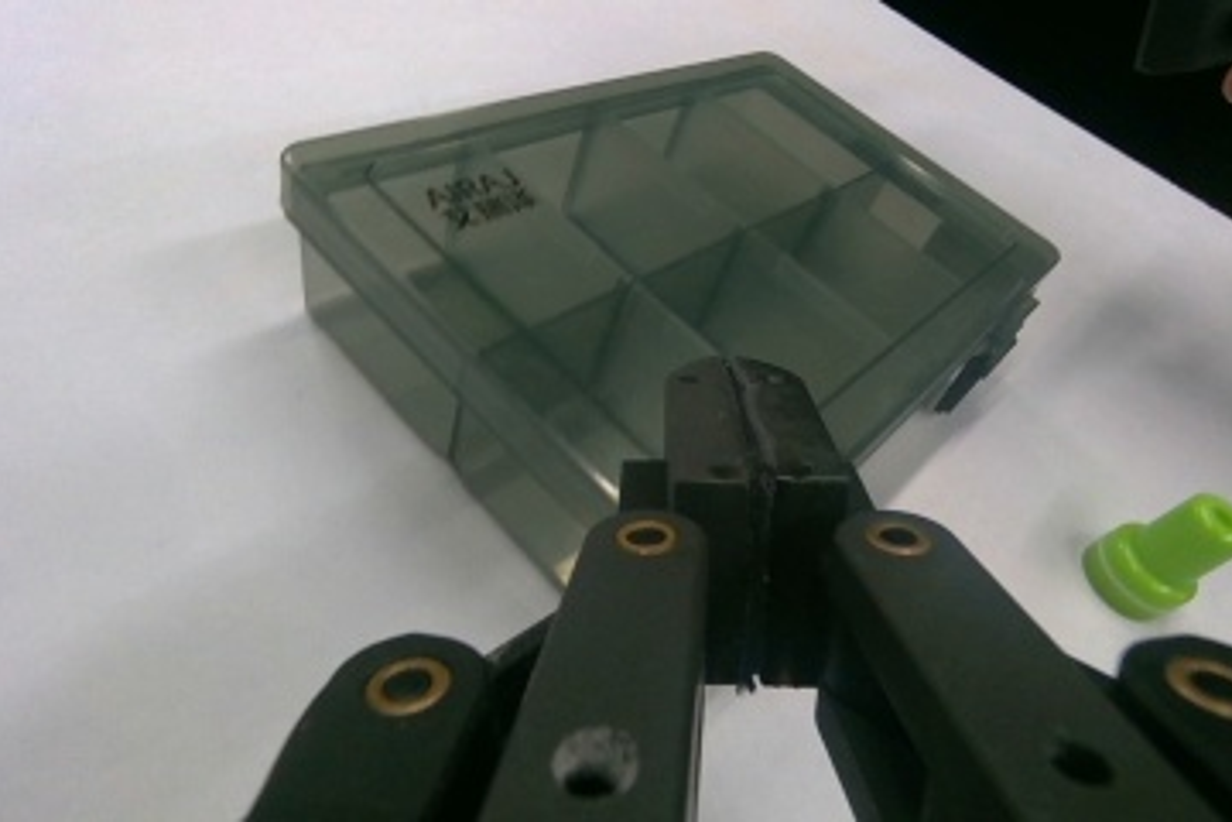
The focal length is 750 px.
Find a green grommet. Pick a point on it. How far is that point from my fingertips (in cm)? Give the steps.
Where the fingertips would meet: pixel (716, 424), depth ≈ 11.2 cm
Green grommet: pixel (1148, 563), depth ≈ 20.9 cm
Ahead = object depth - fingertip depth = 20.9 - 11.2 = 9.7 cm
Right of the fingertips ≈ 13.1 cm
Down from the fingertips ≈ 4.1 cm
Total distance = sqrt(ahead^2 + right^2 + down^2) = sqrt(9.7^2 + 13.1^2 + 4.1^2) = 16.8 cm
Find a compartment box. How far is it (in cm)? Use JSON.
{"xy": [576, 238], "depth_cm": 18.0}
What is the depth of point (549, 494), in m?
0.14
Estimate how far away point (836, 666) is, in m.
0.07
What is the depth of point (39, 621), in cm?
13.2
